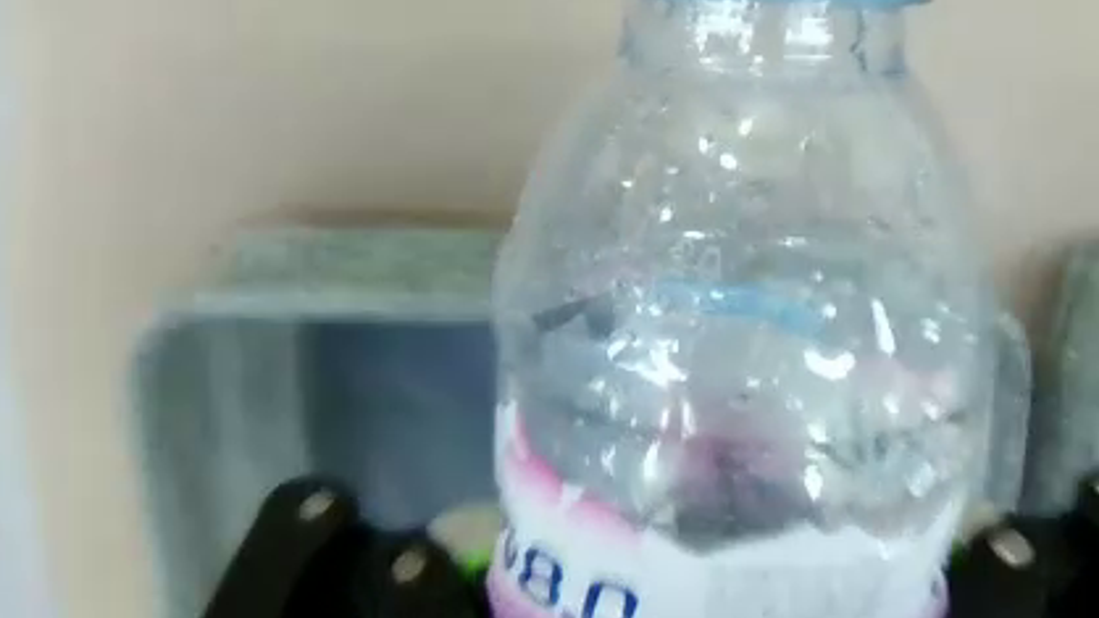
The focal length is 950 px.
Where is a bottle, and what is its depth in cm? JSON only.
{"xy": [742, 303], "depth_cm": 9.0}
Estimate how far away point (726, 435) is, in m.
0.088
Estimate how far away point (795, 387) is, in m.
0.089
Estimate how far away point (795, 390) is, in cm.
8.9
